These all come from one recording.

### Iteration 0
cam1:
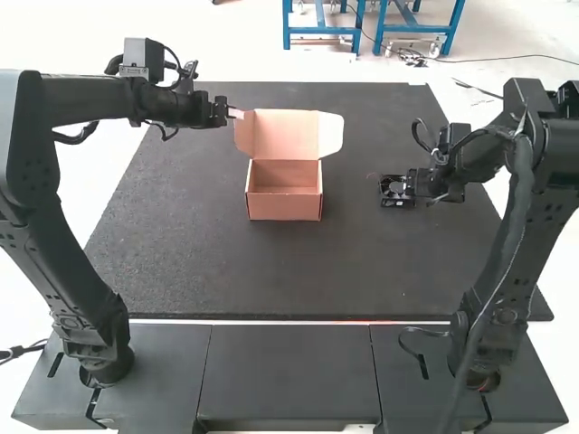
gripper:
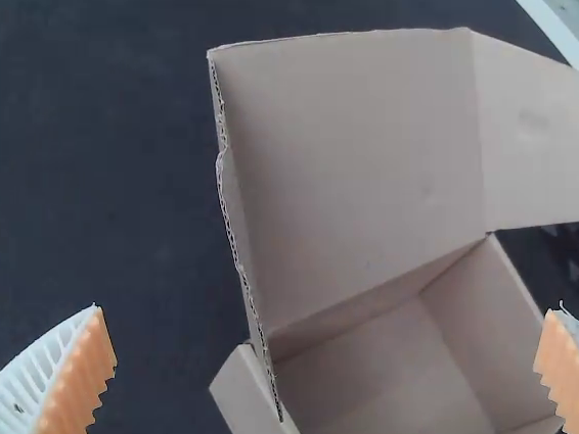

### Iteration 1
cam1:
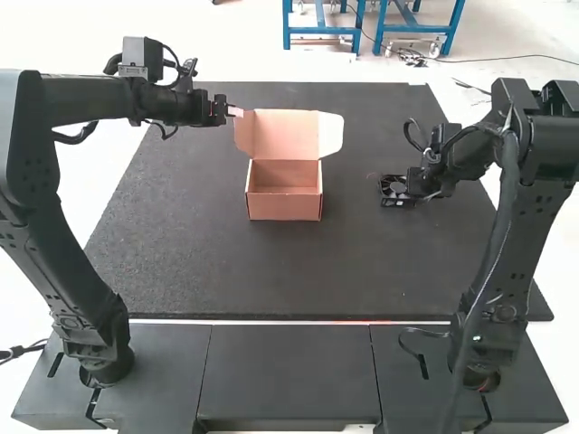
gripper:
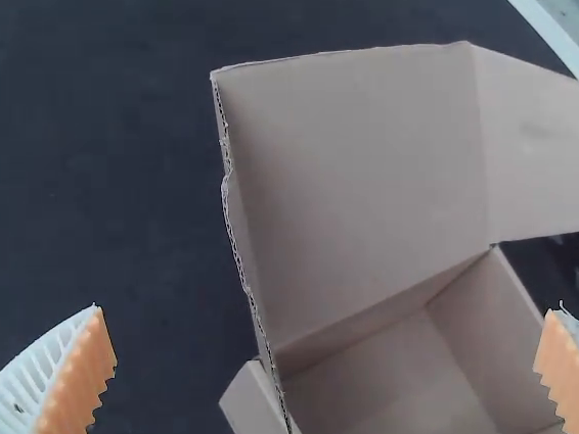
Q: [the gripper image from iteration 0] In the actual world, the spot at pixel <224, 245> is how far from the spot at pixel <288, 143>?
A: Around 0.146 metres
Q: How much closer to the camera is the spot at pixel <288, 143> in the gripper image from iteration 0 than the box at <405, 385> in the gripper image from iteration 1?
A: 0.120 metres
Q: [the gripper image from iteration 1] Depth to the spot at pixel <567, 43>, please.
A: Around 0.772 metres
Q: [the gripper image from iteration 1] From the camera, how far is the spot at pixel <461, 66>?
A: Around 0.297 metres
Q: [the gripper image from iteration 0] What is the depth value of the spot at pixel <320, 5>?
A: Around 0.559 metres
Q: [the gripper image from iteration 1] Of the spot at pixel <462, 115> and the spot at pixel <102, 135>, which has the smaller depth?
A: The spot at pixel <462, 115>
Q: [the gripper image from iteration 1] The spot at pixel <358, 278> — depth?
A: Around 0.280 metres
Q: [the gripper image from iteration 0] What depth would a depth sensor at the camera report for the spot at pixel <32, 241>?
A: Around 0.330 metres
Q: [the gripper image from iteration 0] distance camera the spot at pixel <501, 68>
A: Around 0.294 metres
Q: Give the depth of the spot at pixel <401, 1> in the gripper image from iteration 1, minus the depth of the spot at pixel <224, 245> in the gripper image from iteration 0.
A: 0.268 metres
